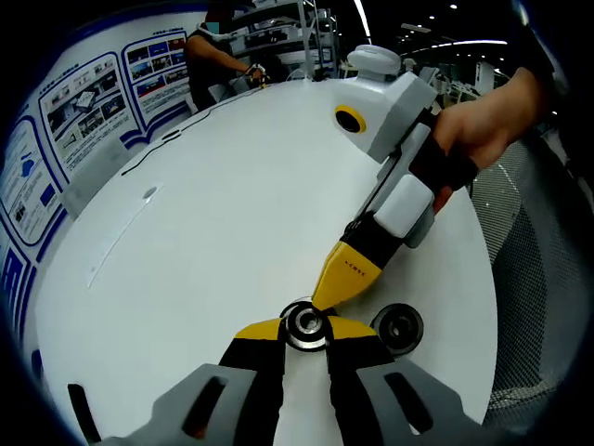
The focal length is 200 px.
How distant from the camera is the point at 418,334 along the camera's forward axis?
111 millimetres

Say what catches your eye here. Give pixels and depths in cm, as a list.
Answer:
- metal wheel (306, 321): 13.4 cm

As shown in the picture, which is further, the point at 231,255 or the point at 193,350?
the point at 231,255

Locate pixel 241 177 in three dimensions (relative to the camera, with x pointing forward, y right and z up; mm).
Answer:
(309, -99, 85)

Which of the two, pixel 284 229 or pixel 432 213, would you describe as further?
pixel 284 229

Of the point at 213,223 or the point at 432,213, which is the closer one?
the point at 432,213

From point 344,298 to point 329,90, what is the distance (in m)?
0.993

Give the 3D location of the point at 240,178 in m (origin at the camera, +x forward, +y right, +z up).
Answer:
(0.306, -0.099, 0.081)

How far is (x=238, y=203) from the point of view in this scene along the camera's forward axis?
26.3 cm

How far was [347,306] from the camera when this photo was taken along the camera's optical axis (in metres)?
0.155

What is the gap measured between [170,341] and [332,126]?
49.1cm

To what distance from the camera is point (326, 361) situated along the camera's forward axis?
0.126 meters

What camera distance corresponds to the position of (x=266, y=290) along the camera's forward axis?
0.174 m

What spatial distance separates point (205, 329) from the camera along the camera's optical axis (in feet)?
0.495

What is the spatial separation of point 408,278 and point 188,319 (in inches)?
8.59

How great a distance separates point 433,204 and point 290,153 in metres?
0.271

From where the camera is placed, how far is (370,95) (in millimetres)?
99

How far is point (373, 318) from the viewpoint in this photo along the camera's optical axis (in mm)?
144
